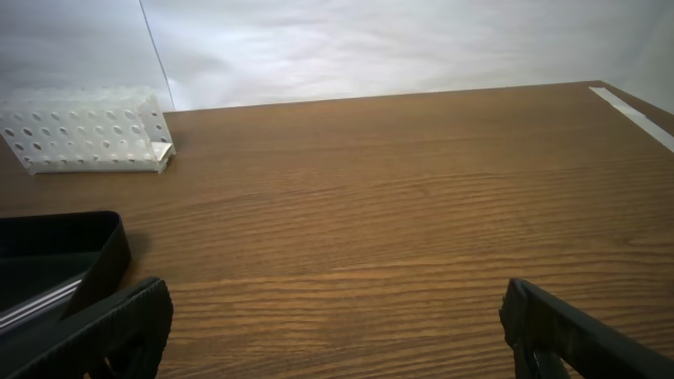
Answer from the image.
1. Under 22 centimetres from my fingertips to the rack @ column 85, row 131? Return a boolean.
False
